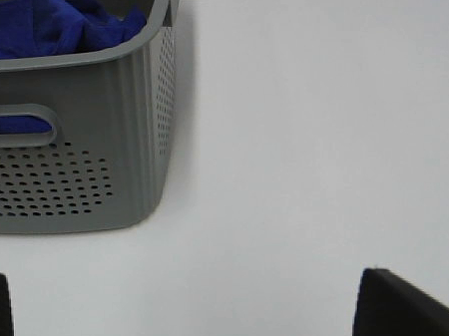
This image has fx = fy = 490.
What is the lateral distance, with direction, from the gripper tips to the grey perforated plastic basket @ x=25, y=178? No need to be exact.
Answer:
The side-to-side move that centers the gripper on the grey perforated plastic basket @ x=25, y=178 is 0.11 metres left.
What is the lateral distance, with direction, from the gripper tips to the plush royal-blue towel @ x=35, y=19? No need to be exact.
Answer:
The side-to-side move that centers the gripper on the plush royal-blue towel @ x=35, y=19 is 0.13 metres left.
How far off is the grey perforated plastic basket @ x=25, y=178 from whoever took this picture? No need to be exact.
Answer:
The depth at the grey perforated plastic basket @ x=25, y=178 is 0.36 metres.
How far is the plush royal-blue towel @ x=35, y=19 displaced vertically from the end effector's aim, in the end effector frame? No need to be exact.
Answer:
In the wrist view, the vertical jog that puts the tool tip in line with the plush royal-blue towel @ x=35, y=19 is 0.05 metres up.
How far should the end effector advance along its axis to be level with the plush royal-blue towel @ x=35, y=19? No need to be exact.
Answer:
The along-axis distance from the fingertips to the plush royal-blue towel @ x=35, y=19 works out to 0.36 metres.
